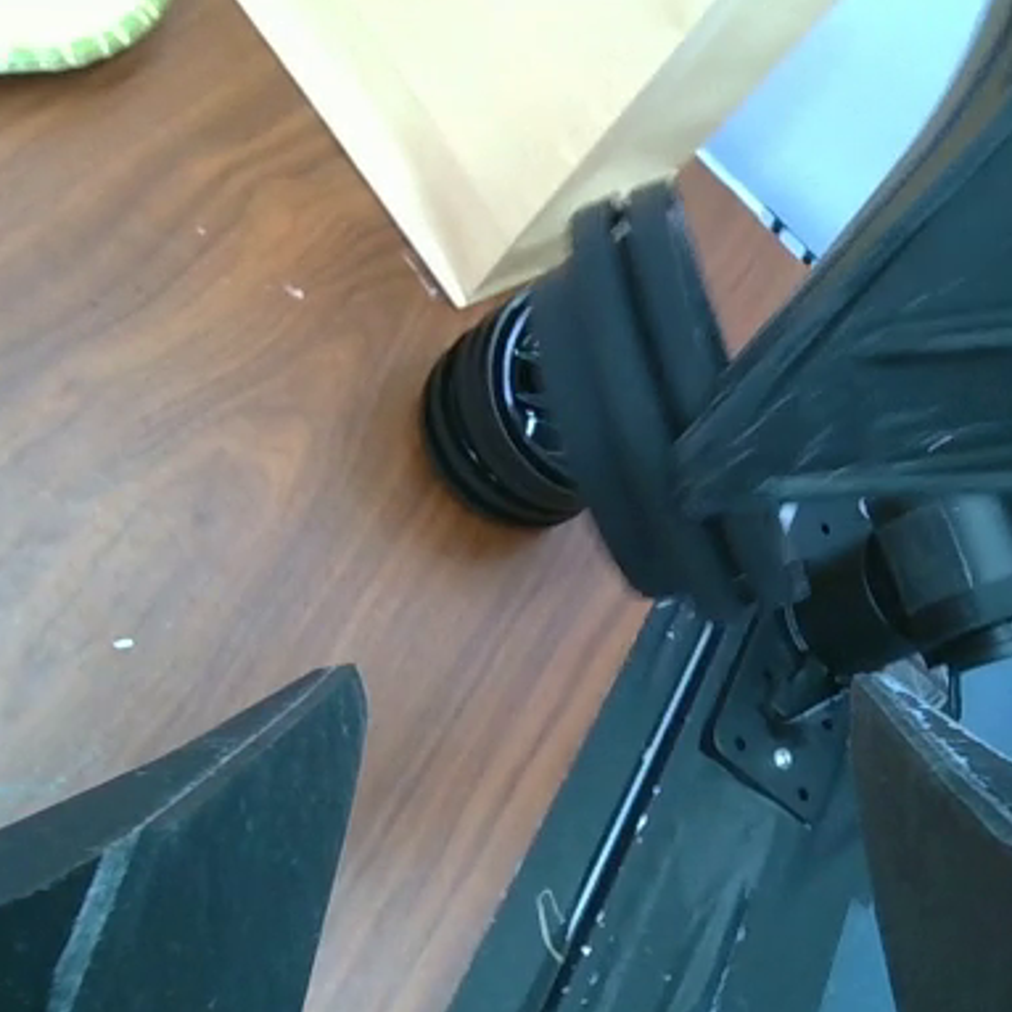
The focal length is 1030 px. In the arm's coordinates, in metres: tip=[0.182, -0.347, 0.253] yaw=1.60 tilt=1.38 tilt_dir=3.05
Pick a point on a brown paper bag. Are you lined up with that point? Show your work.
Brown paper bag: at (516, 54)
Spot straight below the gripper: (210, 911)
Error right in the picture ~ 0.028 m
Error up in the picture ~ 0.300 m
Picture right, in the arm's axes = (cos(yaw), sin(yaw)) = (cos(1.60), sin(1.60)) = (-0.029, 1.000)
Picture up, in the arm's axes = (-sin(yaw), cos(yaw)) = (-1.000, -0.029)
Move = error right * picture right + error up * picture up = 0.028 * (-0.029, 1.000) + 0.300 * (-1.000, -0.029) = (-0.301, 0.019) m
Target = tip + move = (0.182, -0.347) + (-0.301, 0.019) = (-0.119, -0.328) m
Distance to move = sqrt((-0.301)**2 + 0.019**2) = 0.302 m
Lined up (within 0.02 m)? 0.302 >= 0.02, so no
